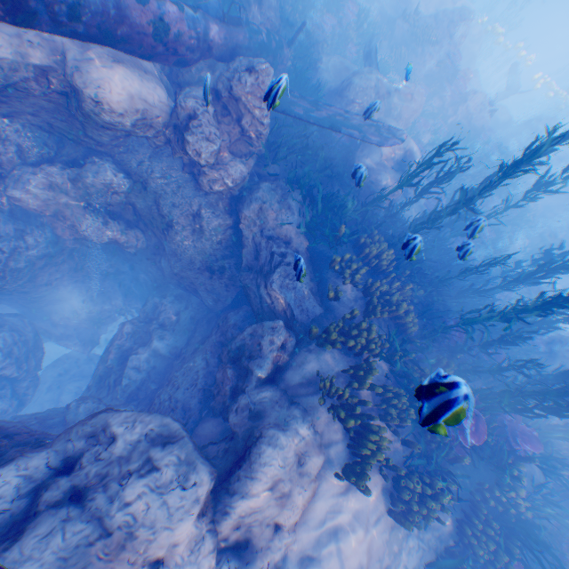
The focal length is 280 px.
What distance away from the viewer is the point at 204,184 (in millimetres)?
8453

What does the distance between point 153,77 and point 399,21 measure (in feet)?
63.1

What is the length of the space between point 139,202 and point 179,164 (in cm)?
184

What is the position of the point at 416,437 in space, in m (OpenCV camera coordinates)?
(3.56, 4.14, 7.68)

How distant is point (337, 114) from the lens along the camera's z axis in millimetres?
10297

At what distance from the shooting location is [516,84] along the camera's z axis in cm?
2681

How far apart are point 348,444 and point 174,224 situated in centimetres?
821

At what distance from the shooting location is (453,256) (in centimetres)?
1367

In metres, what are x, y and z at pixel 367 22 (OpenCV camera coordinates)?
(5.53, -17.43, 18.94)

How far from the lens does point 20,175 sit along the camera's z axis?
308 inches

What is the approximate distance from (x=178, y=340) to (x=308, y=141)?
9.04 meters

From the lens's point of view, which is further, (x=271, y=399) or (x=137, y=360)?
(x=137, y=360)

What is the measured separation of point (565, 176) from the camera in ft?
31.1

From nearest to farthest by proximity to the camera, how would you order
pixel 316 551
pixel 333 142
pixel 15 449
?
pixel 15 449 < pixel 316 551 < pixel 333 142

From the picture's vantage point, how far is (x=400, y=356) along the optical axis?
26.1 ft

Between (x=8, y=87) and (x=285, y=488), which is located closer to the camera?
(x=285, y=488)

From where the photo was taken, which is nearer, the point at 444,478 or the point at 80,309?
the point at 444,478

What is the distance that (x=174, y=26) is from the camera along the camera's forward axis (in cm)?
692

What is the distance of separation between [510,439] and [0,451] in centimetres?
1247

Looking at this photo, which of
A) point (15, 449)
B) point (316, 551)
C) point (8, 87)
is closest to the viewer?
point (15, 449)

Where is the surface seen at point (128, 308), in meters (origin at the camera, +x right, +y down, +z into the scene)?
(-8.11, 1.27, 14.78)

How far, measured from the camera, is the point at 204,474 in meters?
5.22

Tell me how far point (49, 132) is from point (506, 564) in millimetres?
17068
